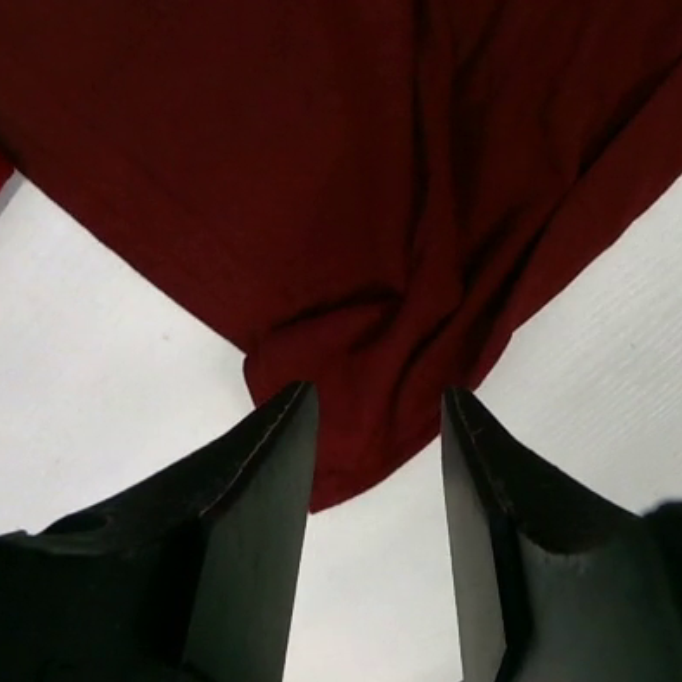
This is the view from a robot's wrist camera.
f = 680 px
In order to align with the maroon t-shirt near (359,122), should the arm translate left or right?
left

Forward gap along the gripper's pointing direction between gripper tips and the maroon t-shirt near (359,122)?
12.7 cm

